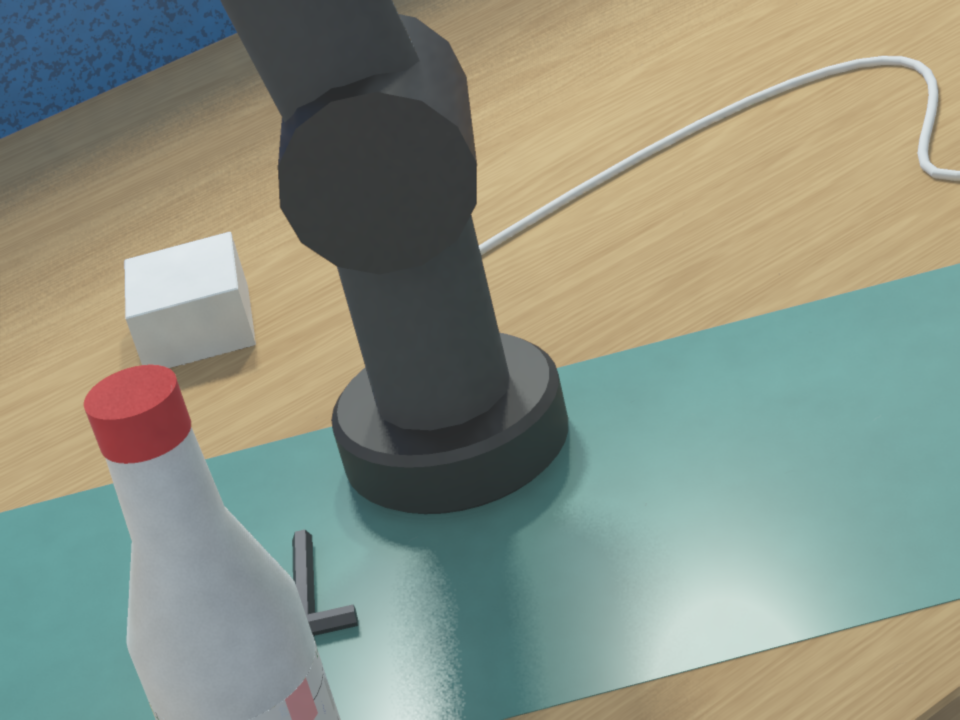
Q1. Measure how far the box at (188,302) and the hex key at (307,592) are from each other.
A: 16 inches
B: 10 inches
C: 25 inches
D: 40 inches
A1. B

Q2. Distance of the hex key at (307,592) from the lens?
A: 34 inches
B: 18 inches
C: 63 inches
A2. A

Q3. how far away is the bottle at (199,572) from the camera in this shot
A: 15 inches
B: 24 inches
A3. B

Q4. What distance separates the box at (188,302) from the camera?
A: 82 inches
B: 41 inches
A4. B

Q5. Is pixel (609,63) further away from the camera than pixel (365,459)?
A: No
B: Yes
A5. B

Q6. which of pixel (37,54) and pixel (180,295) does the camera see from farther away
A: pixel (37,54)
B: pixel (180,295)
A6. A

